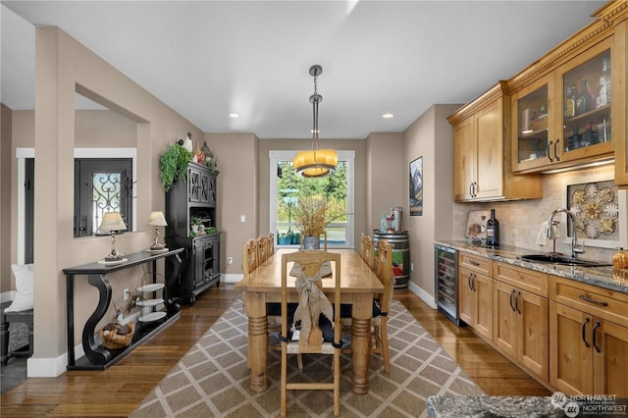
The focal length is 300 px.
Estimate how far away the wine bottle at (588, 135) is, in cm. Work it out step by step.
Edge pixels: (588, 124), (588, 146)
True size ≈ 15.6 cm
Size in the image = 146 - 124 = 22 px
Distance from the camera = focal length × true size / size in the image = 300 × 15.6 / 22 = 212.7 cm
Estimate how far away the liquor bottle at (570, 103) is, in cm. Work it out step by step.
Edge pixels: (571, 87), (570, 117)
True size ≈ 22.6 cm
Size in the image = √((571 - 570)² + (117 - 87)²) = 30 px
Distance from the camera = focal length × true size / size in the image = 300 × 22.6 / 30 = 226.0 cm
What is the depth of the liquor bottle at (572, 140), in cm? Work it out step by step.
Edge pixels: (575, 126), (573, 149)
True size ≈ 17.8 cm
Size in the image = √((575 - 573)² + (149 - 126)²) = 23 px
Distance from the camera = focal length × true size / size in the image = 300 × 17.8 / 23 = 232.2 cm
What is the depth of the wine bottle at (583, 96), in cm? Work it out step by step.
Edge pixels: (584, 78), (584, 112)
True size ≈ 24.8 cm
Size in the image = 112 - 78 = 34 px
Distance from the camera = focal length × true size / size in the image = 300 × 24.8 / 34 = 218.8 cm
